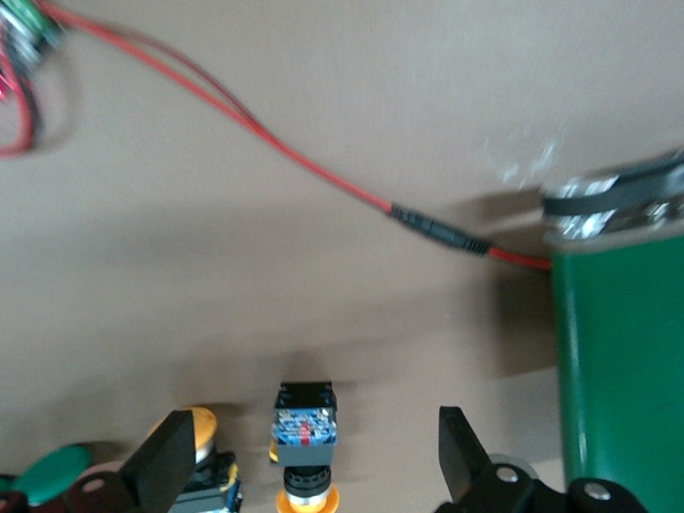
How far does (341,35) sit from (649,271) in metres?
0.178

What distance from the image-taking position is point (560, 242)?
0.576ft

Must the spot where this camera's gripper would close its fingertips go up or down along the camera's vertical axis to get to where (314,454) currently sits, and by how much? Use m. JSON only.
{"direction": "down", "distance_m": 0.050}

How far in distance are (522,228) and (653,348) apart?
86 mm

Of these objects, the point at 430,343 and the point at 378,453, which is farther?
the point at 378,453

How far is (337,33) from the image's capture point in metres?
0.205

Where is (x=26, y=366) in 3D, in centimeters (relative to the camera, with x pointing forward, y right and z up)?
(24.5, -19.1, -6.3)

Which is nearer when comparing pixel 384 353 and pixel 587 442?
pixel 587 442

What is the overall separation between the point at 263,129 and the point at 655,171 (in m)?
0.187

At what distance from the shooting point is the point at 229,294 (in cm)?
23.9

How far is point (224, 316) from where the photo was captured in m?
0.243

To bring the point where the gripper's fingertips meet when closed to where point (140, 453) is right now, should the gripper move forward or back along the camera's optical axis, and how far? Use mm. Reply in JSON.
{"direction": "back", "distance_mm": 46}

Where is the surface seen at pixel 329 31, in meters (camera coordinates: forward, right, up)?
(0.205, -0.008, 0.114)

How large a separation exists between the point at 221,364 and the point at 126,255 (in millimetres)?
84

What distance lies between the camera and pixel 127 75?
20.6 centimetres

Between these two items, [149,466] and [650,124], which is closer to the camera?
[149,466]

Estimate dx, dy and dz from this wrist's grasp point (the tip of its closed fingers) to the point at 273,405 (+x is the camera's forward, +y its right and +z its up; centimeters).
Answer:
(9.7, -3.5, -2.9)

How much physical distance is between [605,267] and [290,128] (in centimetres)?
16.2

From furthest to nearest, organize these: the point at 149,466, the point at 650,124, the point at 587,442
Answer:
the point at 650,124 > the point at 587,442 > the point at 149,466

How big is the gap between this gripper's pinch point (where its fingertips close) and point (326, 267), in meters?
0.094

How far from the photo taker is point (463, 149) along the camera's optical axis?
223 millimetres

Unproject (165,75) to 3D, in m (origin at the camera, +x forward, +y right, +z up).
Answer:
(0.206, -0.091, 0.093)

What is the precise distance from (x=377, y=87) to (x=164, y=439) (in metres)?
0.183

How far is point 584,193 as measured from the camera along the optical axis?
6.57 inches

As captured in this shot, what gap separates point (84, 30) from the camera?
0.199 metres

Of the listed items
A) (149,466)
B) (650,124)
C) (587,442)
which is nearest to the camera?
(149,466)

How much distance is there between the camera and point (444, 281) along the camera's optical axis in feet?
0.796
